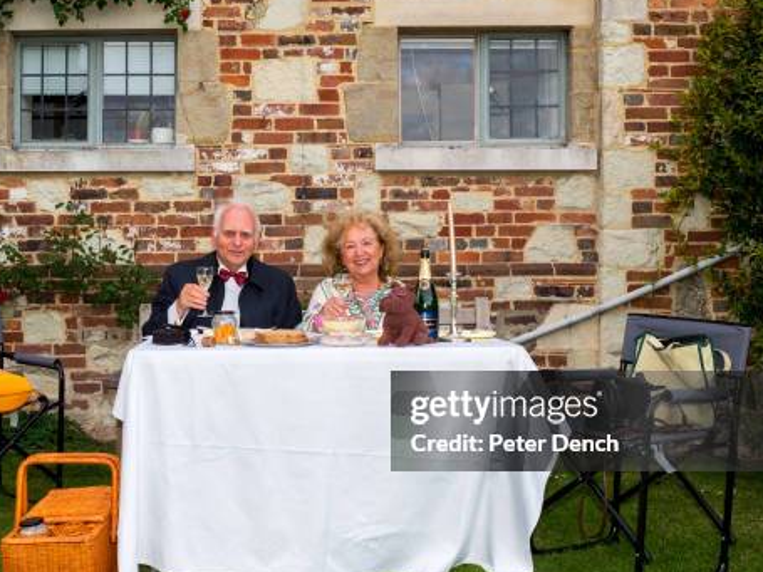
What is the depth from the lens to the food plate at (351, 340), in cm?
343.9
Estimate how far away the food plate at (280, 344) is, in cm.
338.5
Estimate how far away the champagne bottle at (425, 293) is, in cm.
378.5
